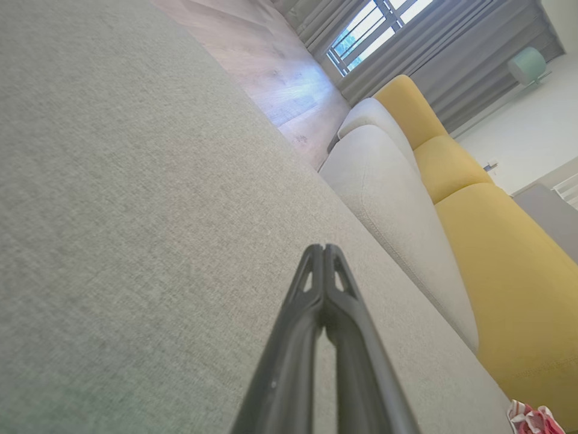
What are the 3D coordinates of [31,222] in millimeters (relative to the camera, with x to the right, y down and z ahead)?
(-107, 2, 131)

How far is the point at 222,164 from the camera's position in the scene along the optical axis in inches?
9.63

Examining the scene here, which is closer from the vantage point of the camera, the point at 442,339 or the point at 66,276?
the point at 66,276

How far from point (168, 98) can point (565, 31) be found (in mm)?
4046

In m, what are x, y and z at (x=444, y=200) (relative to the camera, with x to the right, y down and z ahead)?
(0.876, -0.096, 1.590)

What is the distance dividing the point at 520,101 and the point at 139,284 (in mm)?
3521

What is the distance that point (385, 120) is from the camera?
6.324 feet

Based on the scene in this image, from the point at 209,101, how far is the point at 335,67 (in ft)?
11.703

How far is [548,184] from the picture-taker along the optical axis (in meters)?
1.586

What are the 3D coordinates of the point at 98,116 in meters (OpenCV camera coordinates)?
(-0.112, -0.059, 0.187)

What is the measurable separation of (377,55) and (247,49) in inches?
82.65

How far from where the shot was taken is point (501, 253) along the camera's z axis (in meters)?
0.983

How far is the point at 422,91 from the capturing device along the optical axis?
10.609ft

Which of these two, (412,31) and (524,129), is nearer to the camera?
(524,129)

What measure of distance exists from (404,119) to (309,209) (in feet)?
8.676

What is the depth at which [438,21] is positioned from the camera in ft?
9.631

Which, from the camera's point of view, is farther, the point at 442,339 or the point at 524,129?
the point at 524,129

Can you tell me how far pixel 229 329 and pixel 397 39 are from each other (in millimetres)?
3739

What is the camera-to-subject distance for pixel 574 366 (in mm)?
592

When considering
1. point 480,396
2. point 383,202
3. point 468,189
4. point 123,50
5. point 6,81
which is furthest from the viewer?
point 468,189

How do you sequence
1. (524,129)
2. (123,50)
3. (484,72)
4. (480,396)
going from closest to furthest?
(123,50) < (480,396) < (524,129) < (484,72)

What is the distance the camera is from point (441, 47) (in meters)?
3.010

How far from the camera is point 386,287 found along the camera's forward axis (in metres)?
0.338
